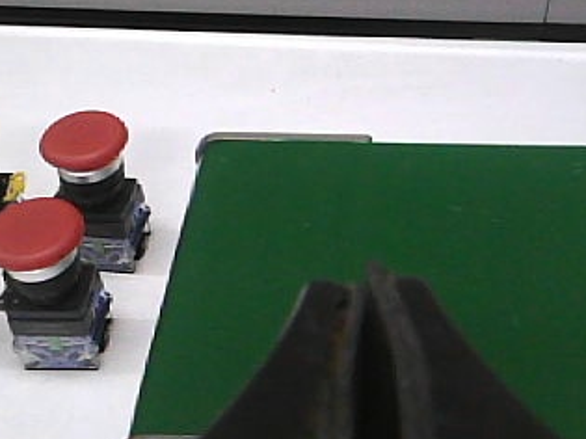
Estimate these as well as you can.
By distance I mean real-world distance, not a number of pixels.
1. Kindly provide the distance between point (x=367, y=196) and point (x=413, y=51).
roughly 8.5 in
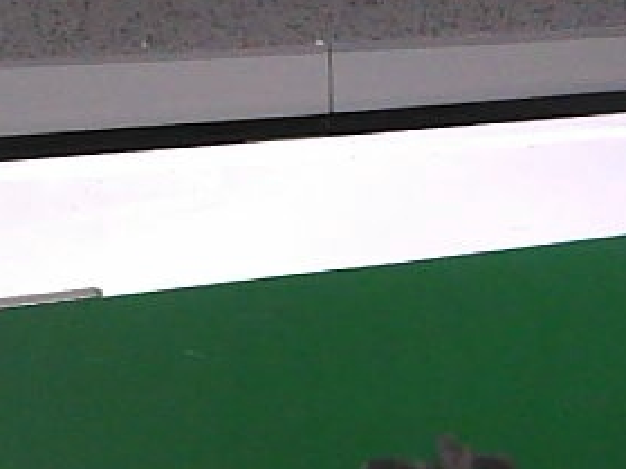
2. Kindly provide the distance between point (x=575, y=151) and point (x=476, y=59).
roughly 2.8 in
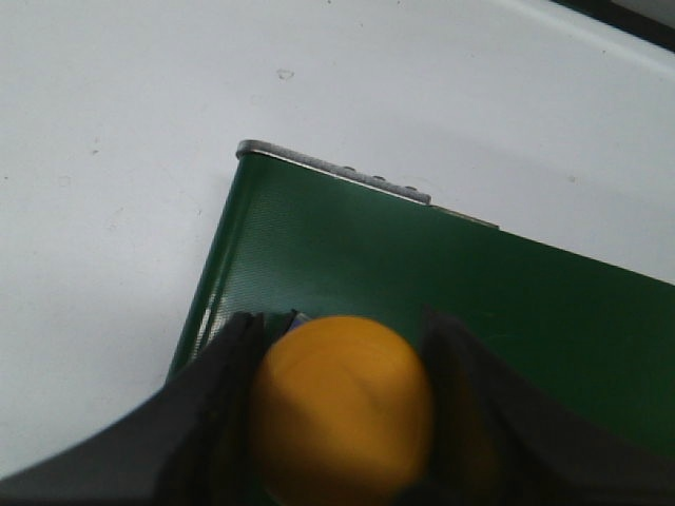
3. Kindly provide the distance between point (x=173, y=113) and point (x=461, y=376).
roughly 8.9 in
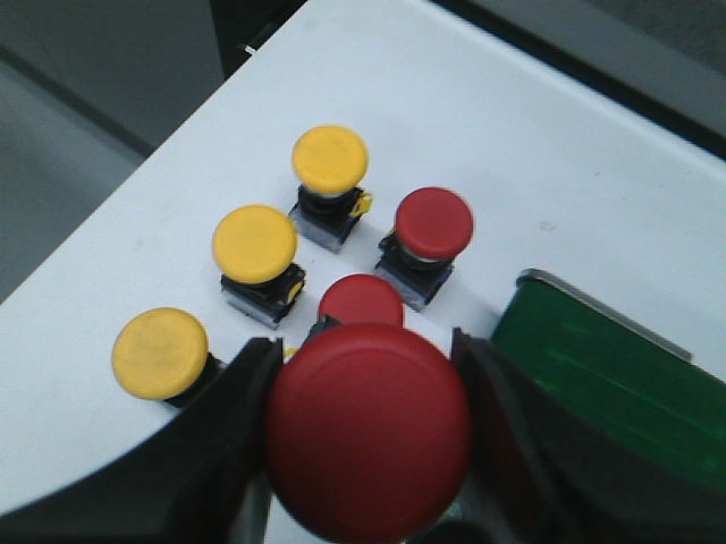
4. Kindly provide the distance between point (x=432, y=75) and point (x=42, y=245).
roughly 40.3 in
